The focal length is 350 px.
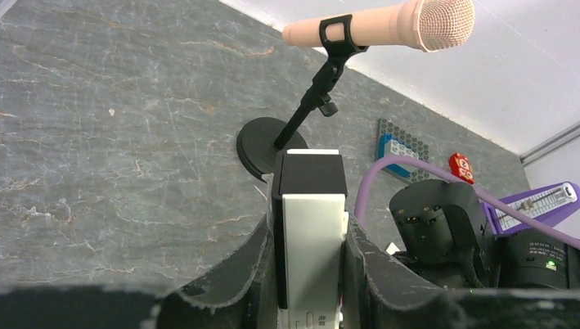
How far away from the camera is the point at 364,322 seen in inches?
2.79

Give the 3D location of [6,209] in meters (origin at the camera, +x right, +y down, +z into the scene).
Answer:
(-0.270, 0.044, 0.354)

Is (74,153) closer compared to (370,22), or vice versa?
(370,22)

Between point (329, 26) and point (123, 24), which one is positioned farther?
point (123, 24)

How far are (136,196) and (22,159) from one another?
114 millimetres

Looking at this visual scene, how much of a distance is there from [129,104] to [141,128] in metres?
0.039

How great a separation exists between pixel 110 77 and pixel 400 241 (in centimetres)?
49.0

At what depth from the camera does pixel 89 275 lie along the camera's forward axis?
0.354 metres

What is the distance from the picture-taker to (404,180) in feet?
2.125

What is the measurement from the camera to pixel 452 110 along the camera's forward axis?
2.881 ft

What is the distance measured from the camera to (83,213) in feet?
1.254

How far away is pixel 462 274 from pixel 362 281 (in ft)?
0.816

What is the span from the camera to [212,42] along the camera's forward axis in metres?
0.609

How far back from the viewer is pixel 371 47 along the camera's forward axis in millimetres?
764

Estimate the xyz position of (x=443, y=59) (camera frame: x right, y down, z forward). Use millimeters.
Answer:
(345, -236, 770)

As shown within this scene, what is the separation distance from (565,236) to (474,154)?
0.615 meters

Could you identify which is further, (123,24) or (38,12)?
(123,24)

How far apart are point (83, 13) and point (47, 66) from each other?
4.55 inches

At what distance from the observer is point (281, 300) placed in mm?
125

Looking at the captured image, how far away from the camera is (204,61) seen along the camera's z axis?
0.579 metres

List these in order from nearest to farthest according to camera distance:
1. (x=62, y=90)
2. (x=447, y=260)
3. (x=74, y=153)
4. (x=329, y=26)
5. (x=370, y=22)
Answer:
(x=447, y=260), (x=370, y=22), (x=329, y=26), (x=74, y=153), (x=62, y=90)

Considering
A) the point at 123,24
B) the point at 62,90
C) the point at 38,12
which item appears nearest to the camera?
the point at 62,90

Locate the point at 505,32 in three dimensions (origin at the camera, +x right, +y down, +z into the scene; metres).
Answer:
(0.450, -0.277, 0.708)
